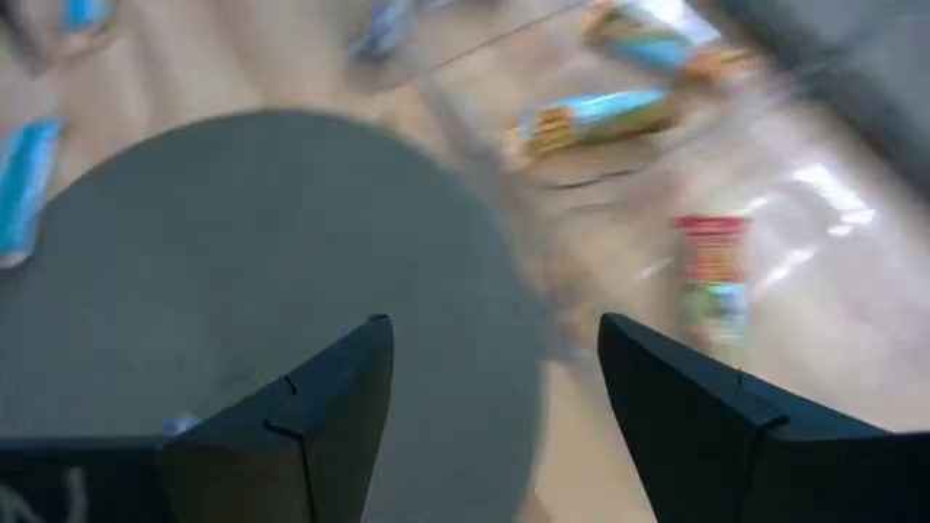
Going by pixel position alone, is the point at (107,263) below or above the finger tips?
The point at (107,263) appears above the finger tips in the image.

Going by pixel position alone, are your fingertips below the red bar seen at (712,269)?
Yes.

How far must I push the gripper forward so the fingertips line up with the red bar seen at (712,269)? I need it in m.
0.164 m or so.

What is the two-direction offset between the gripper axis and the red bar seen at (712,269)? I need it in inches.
Shift 5.4 in right and 1.8 in down.

